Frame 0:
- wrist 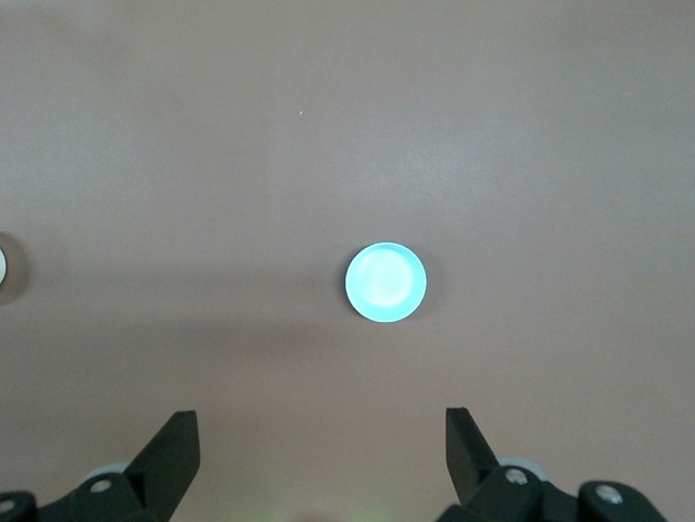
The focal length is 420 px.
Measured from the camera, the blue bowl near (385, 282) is 65.5 centimeters away.
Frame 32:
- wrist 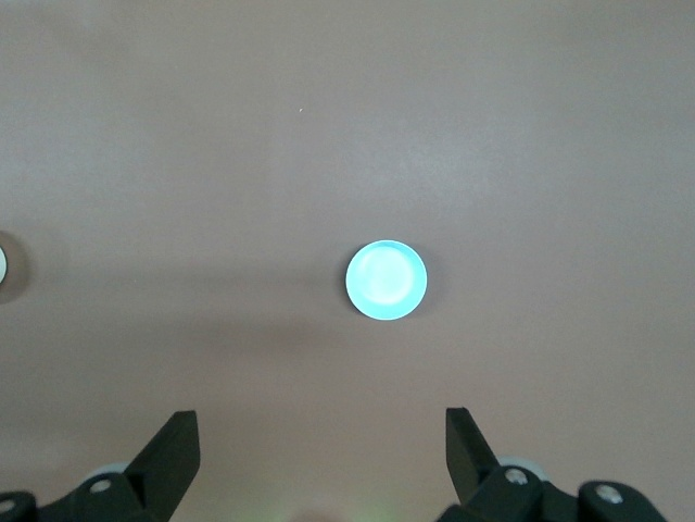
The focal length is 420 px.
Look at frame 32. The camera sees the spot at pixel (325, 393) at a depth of 69.4 centimeters.
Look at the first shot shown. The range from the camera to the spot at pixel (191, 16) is 62.0 centimeters.
